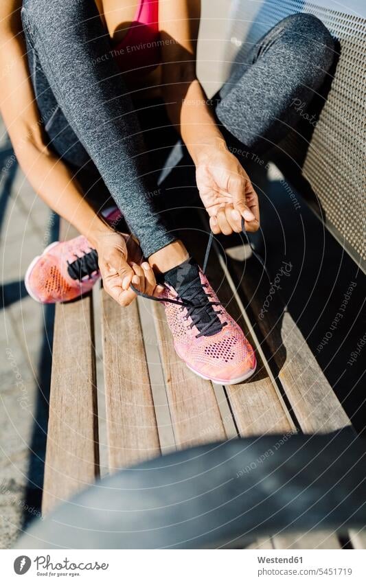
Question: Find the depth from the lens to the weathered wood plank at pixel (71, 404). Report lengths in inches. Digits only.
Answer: 38.0

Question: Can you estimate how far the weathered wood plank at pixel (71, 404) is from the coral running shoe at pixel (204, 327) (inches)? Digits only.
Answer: 9.1

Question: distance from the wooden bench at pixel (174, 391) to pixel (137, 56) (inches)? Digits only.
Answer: 22.3

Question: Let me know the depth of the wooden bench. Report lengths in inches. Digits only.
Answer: 38.0

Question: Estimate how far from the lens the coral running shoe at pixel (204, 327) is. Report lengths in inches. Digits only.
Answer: 39.2

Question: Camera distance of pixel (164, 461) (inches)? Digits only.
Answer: 35.8

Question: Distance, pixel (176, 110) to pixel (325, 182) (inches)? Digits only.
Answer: 10.9

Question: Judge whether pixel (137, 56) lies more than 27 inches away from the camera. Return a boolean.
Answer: true

